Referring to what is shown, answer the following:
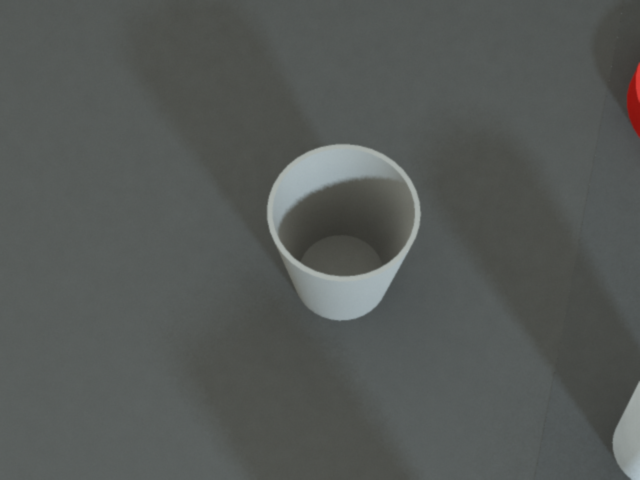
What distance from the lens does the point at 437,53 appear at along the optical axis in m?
0.782

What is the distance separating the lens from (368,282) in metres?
0.614

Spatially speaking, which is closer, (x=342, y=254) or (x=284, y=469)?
(x=284, y=469)

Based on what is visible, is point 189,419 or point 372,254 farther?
point 372,254

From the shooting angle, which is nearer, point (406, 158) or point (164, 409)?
point (164, 409)

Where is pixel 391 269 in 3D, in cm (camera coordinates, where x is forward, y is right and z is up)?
(61.4, 4.1, -1.7)

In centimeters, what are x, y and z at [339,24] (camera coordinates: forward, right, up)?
(79.3, 1.4, 15.8)

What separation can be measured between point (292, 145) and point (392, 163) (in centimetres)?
13.2

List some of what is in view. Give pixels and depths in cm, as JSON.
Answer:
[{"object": "cup", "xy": [343, 227], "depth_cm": 70.9}]

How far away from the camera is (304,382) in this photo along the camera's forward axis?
67.8cm

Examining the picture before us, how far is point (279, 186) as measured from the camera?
0.630m

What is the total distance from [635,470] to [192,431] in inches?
10.44

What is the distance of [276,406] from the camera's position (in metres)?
0.671

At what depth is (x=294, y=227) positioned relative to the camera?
2.219 feet

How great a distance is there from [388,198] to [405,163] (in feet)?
0.298

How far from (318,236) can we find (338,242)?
0.014m

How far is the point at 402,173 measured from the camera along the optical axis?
0.632 m

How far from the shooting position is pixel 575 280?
2.318 ft
